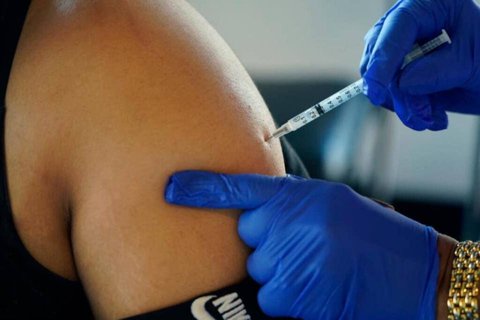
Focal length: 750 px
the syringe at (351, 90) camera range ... 411 mm
